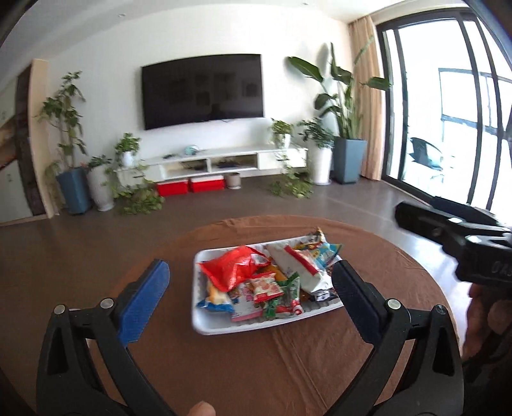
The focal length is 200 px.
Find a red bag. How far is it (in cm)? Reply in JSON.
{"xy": [232, 267], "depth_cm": 32.0}
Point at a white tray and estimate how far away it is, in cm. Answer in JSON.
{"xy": [205, 323], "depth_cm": 24.4}
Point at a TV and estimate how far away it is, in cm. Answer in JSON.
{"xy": [203, 90], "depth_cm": 180.6}
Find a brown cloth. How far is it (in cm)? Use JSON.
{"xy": [256, 368], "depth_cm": 19.7}
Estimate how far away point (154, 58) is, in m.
1.527
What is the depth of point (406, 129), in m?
1.833
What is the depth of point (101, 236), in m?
1.364
